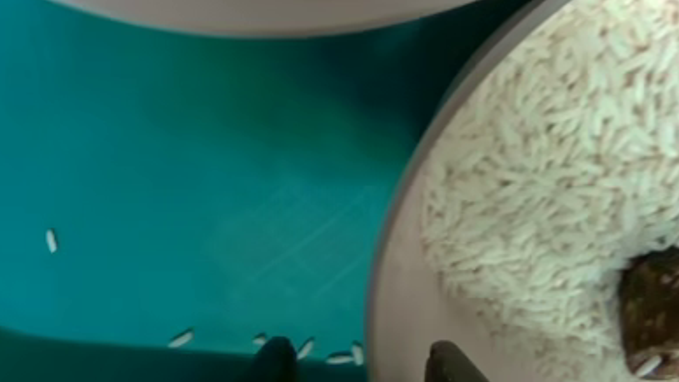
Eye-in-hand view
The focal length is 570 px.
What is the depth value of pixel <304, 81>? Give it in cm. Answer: 12 cm
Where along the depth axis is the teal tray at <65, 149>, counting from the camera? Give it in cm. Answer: 13 cm
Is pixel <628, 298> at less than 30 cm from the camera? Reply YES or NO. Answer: YES
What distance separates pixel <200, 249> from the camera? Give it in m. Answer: 0.14 m
